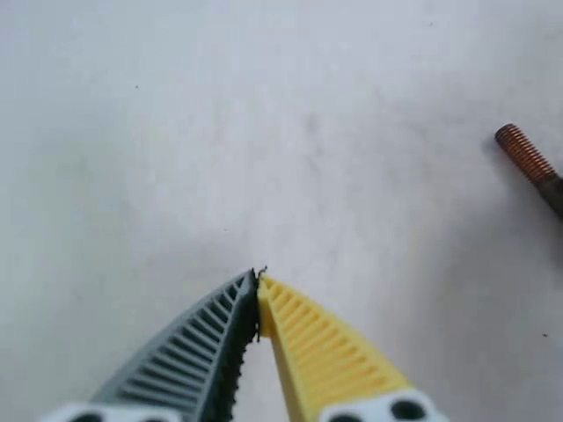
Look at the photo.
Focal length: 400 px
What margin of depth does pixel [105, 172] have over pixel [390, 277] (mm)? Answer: 31 millimeters, approximately.
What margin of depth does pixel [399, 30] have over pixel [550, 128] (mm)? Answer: 27 millimeters, approximately.
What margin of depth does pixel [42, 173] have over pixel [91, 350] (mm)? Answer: 33 millimeters, approximately.
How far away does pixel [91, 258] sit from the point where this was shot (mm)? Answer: 175 millimeters from the camera.
